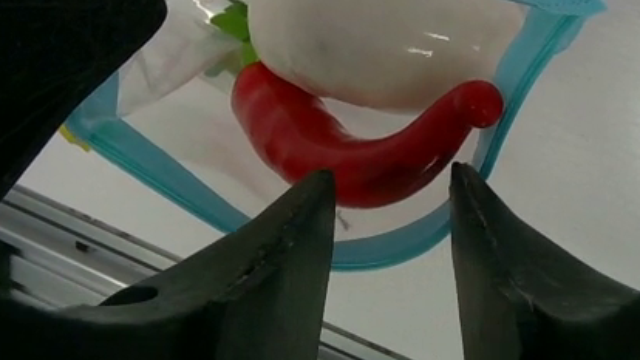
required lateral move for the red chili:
left
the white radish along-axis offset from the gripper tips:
4.6 centimeters
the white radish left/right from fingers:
left: 0.8 centimeters
